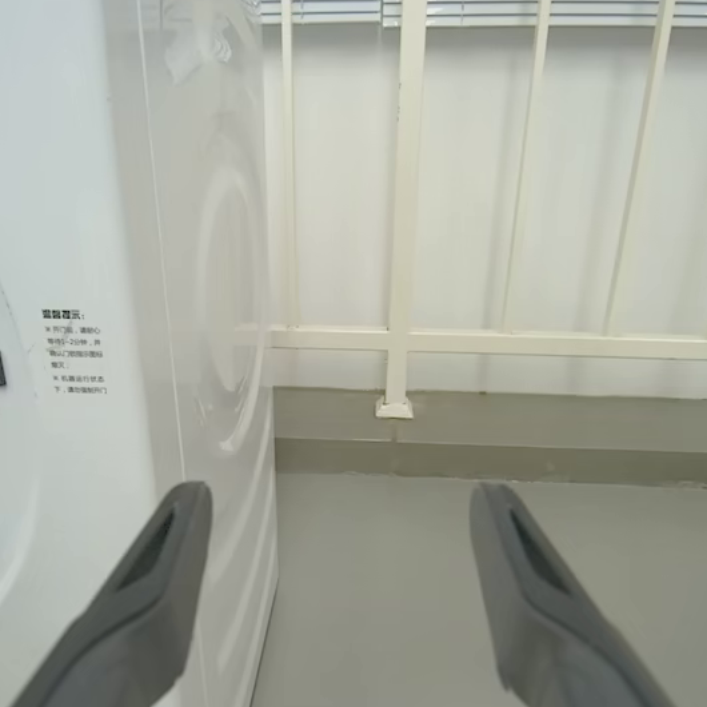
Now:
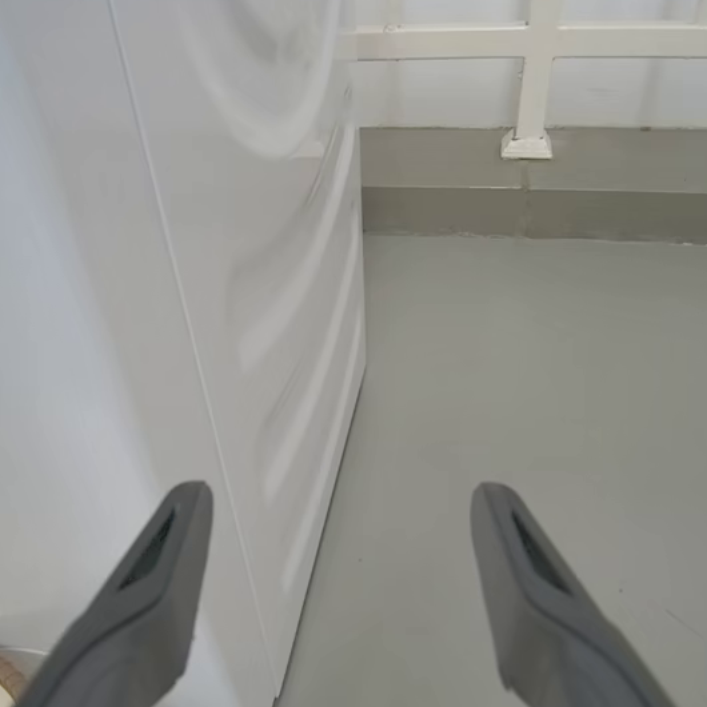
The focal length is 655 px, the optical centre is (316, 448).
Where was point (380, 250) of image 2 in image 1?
[287, 485]
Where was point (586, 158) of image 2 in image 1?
[439, 418]
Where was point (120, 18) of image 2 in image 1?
[181, 425]
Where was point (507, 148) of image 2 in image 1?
[379, 410]
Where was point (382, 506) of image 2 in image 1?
[296, 688]
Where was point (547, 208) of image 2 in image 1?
[413, 456]
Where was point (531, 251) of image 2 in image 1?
[403, 487]
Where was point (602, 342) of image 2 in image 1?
[457, 556]
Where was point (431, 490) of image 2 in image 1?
[333, 674]
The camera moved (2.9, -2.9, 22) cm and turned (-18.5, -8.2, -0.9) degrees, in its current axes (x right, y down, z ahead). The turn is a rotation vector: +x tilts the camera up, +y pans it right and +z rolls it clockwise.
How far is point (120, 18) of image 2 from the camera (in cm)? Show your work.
Match in image 1: (181, 425)
Lens distortion: small
With the camera's turn undone = (181, 425) rotated by (18.5, 8.2, 0.9) degrees = (274, 204)
Shift in y = 204 - 18 = 186 px
Pixels from centre = 204 - 448 = -244 px
Depth = (focal length × move down - pixels from centre × move ahead) / shift = (655 × (-2.9) - (-244) × 22) / 186 = (-1899.5 - (-5368)) / 186 = 3468.5 / 186 = 18.6 cm
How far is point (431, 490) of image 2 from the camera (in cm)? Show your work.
Match in image 1: (333, 674)
Lens distortion: small
With the camera's turn undone = (333, 674) rotated by (18.5, 8.2, 0.9) degrees = (423, 456)
Shift in y = 456 - 490 = -34 px
Pixels from centre = 456 - 448 = 8 px
Depth = (focal length × move down - pixels from centre × move ahead) / shift = (655 × (-2.9) - 8 × 22) / (-34) = (-1899.5 - 176) / (-34) = -2075.5 / (-34) = 61.0 cm
